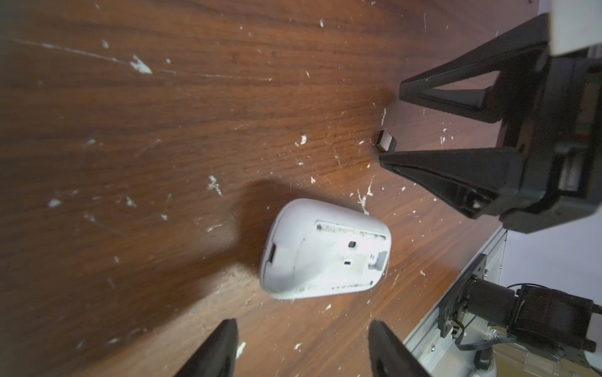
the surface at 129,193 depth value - 88 millimeters.
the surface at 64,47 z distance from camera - 74 millimeters.
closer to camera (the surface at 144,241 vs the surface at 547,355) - The surface at 144,241.
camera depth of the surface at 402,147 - 199 millimeters.
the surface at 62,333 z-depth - 80 millimeters.
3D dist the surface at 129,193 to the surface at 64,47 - 51 millimeters.
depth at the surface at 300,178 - 140 millimeters.
